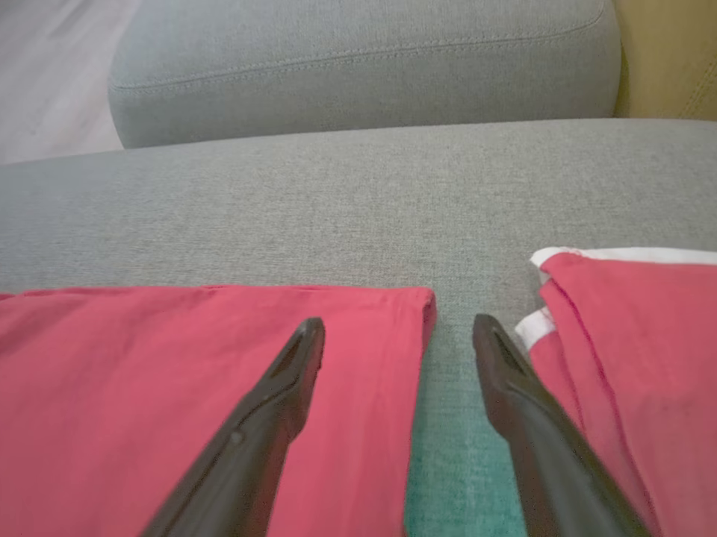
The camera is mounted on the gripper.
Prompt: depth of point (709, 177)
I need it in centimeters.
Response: Approximately 17.6 centimetres.

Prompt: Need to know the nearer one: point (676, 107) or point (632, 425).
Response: Point (632, 425).

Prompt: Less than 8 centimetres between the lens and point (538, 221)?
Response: No.

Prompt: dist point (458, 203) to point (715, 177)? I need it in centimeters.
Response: Approximately 13.8 centimetres.

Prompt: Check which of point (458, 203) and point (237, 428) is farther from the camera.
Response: Point (458, 203).

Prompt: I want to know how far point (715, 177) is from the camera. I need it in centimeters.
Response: Approximately 17.6 centimetres.

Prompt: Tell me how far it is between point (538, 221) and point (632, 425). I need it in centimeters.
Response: Approximately 11.2 centimetres.

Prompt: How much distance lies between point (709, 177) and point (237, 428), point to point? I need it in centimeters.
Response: Approximately 24.6 centimetres.

